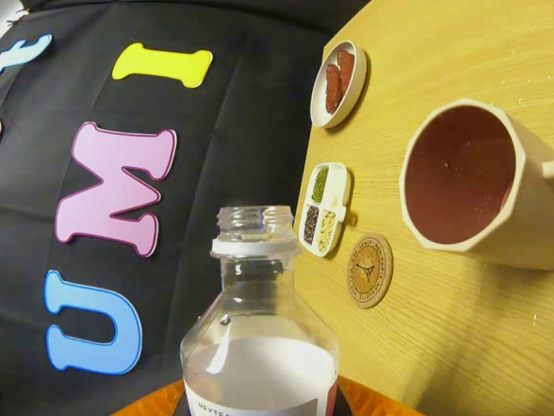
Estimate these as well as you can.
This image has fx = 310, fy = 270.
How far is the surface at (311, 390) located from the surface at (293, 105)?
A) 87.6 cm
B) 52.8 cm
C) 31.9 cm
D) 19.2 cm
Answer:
A)
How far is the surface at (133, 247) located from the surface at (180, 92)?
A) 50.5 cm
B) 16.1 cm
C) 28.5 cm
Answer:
A)
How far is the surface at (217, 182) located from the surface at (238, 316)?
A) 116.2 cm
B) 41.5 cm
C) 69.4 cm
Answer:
C)
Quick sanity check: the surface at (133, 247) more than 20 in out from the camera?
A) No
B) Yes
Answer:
B)
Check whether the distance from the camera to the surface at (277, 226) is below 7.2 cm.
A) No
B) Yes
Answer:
A)
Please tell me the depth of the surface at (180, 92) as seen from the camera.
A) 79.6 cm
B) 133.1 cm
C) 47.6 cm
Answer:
A)
